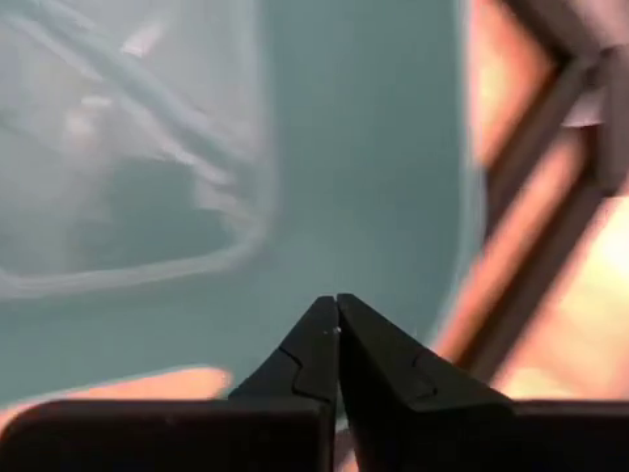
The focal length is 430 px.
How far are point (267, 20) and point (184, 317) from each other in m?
0.15

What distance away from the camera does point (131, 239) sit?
189 millimetres

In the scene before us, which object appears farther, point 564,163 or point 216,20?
point 564,163

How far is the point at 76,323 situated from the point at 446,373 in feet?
0.57

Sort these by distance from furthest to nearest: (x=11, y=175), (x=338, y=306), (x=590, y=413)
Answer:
1. (x=11, y=175)
2. (x=338, y=306)
3. (x=590, y=413)

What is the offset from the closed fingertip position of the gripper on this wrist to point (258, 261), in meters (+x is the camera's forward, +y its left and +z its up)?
(0.101, 0.033, 0.007)

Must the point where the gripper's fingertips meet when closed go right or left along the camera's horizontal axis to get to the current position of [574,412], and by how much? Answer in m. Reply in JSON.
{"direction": "right", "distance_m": 0.016}

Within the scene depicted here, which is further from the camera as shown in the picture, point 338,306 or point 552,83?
point 552,83

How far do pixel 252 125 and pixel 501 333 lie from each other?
0.19 meters

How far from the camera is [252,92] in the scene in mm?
202

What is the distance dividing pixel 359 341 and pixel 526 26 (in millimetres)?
243

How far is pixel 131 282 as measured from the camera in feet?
0.62

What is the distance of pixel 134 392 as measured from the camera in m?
0.19

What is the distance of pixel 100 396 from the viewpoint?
185 millimetres

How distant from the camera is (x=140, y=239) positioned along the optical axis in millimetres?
190

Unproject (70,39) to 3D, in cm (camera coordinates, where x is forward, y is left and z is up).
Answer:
(17.3, 10.4, 8.3)

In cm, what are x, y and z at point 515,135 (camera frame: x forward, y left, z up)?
(25.1, -11.6, 5.8)

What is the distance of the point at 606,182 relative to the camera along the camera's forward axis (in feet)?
0.85

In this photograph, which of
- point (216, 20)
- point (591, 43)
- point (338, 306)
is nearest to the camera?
point (338, 306)

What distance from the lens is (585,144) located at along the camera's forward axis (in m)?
0.26

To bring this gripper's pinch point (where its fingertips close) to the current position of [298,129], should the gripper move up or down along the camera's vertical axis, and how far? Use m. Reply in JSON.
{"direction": "up", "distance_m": 0.072}

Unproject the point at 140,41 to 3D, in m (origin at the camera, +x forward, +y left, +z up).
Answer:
(0.183, 0.077, 0.086)

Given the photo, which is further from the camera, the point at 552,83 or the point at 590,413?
the point at 552,83

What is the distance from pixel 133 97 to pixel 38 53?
40 mm

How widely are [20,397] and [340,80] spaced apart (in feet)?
0.67

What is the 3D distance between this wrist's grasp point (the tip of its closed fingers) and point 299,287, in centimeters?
10.5

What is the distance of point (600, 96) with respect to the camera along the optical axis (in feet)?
0.82
